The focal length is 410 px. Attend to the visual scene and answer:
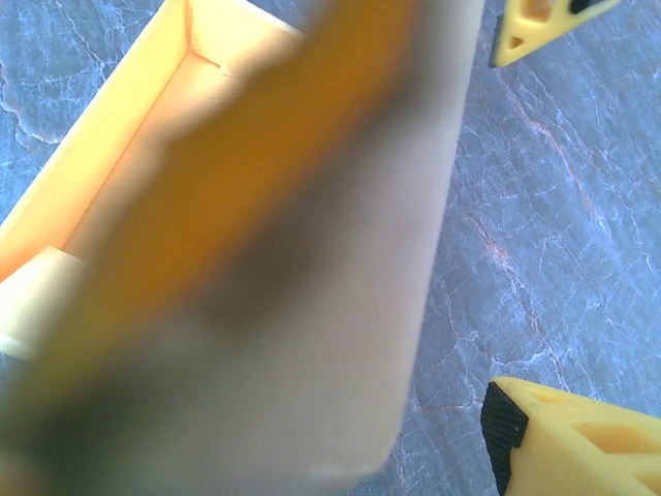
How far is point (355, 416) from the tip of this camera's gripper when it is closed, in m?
0.095

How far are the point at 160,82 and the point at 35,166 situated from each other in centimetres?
6.2

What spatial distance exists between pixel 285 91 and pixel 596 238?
0.229 metres

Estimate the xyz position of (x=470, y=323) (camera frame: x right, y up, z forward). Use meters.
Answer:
(0.073, -0.043, 0.217)

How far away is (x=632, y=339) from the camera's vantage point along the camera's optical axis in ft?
0.855

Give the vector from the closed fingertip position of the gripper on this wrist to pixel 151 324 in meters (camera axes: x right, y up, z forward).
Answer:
(-0.072, 0.004, 0.063)

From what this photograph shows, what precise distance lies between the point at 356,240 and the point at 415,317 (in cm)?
5.0

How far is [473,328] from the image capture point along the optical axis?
0.217 meters

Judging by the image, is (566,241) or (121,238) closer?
(121,238)

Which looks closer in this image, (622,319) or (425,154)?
(425,154)

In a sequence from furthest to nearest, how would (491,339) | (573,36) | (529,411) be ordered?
(573,36) > (491,339) > (529,411)

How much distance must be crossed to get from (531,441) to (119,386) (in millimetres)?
136

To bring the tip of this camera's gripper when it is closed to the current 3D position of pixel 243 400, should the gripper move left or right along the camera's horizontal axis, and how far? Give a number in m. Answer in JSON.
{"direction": "left", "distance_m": 0.037}

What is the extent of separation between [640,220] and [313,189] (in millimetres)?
262

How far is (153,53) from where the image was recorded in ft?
0.531

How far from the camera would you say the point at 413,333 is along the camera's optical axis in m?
0.202

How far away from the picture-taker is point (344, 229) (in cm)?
20.0

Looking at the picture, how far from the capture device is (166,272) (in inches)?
6.47

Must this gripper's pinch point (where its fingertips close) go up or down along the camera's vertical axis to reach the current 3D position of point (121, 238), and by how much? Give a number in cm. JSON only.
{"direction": "up", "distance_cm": 3.8}

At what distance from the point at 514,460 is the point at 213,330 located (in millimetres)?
121

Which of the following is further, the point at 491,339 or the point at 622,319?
the point at 622,319

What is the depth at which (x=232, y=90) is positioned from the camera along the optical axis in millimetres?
195

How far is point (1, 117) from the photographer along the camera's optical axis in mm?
161

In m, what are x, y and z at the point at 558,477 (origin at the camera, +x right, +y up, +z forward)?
(0.036, -0.037, 0.064)

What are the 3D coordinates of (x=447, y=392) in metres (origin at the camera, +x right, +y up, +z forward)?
(0.056, -0.073, 0.200)

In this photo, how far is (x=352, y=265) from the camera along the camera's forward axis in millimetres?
197

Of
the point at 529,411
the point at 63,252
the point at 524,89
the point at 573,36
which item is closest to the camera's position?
the point at 529,411
